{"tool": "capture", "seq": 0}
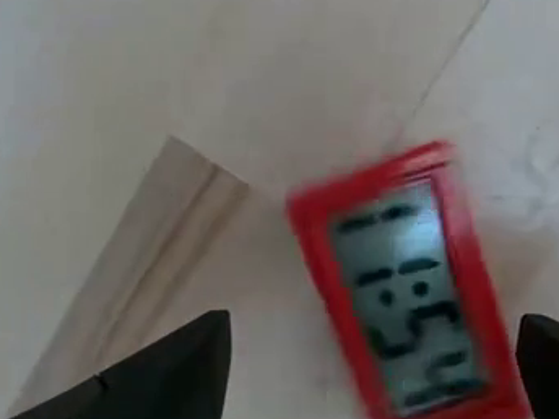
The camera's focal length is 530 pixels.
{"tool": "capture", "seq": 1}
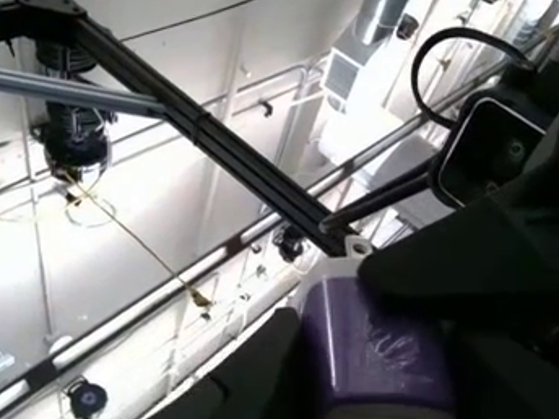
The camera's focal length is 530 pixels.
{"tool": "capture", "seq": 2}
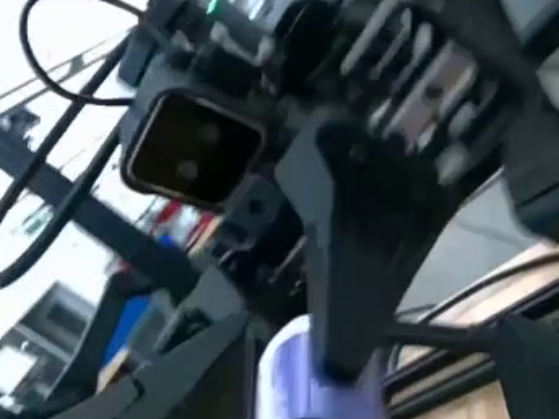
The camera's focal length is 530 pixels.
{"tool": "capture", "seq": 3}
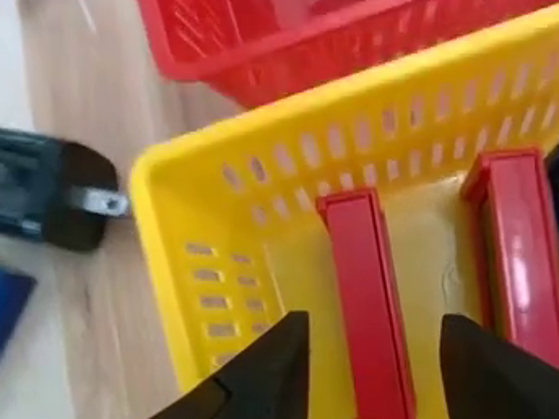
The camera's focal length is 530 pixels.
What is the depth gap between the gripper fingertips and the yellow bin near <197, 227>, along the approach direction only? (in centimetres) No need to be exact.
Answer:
3 centimeters.
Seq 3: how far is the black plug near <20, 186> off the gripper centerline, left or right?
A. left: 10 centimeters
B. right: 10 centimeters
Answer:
A. left: 10 centimeters
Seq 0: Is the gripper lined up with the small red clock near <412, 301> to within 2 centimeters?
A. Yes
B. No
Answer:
A. Yes
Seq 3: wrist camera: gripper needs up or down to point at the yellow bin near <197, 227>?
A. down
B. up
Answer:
B. up
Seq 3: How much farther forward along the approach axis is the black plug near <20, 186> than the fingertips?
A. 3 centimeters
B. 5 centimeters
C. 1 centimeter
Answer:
B. 5 centimeters
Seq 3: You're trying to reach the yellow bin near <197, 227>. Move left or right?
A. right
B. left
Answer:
B. left
